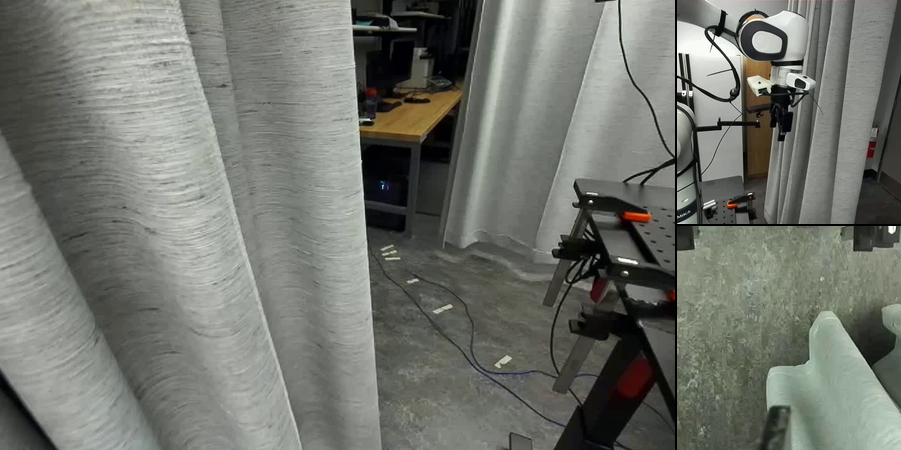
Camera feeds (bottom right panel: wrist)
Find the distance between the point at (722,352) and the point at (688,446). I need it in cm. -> About 33 centimetres
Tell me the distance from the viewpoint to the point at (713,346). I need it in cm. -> About 143 centimetres
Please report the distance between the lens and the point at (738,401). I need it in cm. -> About 148 centimetres
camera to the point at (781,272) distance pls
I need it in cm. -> About 140 centimetres
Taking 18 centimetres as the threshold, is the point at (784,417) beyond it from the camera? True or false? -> False
